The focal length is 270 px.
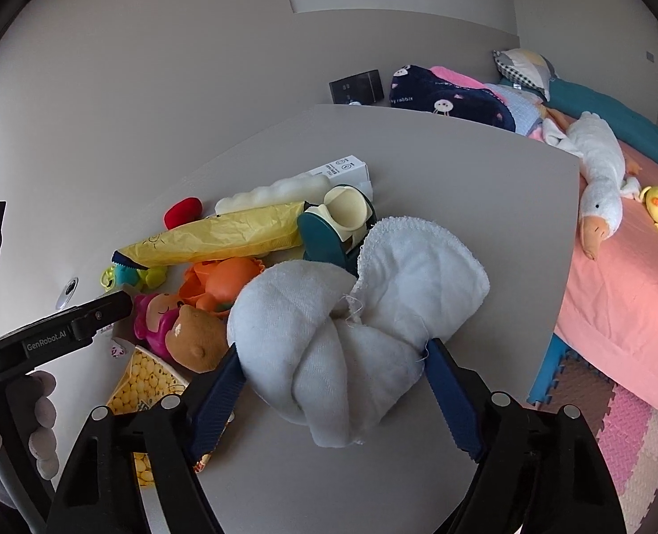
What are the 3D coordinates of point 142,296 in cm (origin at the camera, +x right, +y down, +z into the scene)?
(-13.5, 2.0, 16.3)

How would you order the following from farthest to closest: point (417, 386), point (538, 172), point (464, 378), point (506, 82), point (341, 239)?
point (506, 82) > point (538, 172) > point (341, 239) > point (417, 386) > point (464, 378)

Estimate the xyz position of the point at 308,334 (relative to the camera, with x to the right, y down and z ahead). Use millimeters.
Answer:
(-7, 22, 89)

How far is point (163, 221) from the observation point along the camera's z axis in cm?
30.2

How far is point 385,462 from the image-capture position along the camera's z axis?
9.7 centimetres

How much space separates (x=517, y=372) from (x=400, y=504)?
0.086 metres

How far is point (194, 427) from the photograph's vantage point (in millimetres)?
61

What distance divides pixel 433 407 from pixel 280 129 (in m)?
0.457

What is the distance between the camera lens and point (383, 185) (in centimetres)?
23.6

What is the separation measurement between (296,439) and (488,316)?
0.398 ft

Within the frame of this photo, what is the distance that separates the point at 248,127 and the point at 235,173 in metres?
0.162

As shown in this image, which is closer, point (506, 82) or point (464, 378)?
point (464, 378)

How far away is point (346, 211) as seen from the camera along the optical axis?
5.93 inches

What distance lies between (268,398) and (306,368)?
20 millimetres

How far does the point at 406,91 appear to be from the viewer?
52.2 centimetres

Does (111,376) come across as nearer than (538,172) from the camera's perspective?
Yes

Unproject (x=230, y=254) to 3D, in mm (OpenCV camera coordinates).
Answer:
(-62, -8, 165)

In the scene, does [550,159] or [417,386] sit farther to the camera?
[550,159]

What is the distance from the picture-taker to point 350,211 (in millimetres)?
151

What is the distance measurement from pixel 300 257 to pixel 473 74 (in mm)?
1374

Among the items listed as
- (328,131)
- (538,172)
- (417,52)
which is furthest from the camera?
(417,52)

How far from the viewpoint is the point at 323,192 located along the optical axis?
17.9 centimetres

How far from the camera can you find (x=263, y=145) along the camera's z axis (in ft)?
1.274
